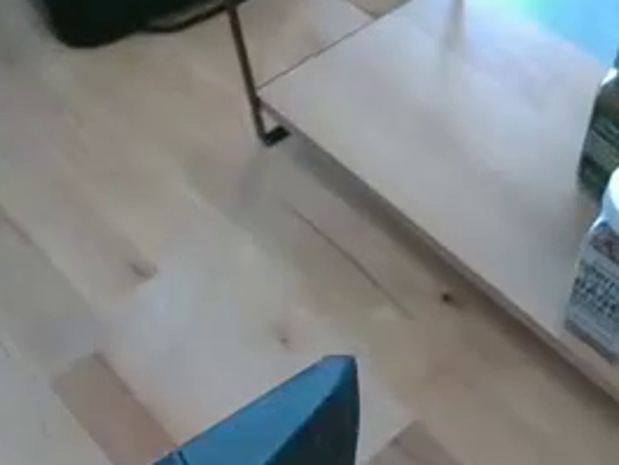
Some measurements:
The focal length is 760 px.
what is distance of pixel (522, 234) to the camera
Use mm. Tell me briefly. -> About 430 mm.
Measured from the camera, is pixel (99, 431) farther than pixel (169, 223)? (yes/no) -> No
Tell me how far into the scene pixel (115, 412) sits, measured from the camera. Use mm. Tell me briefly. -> Approximately 446 mm.
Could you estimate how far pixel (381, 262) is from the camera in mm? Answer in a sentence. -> The camera is 486 mm from pixel (381, 262).
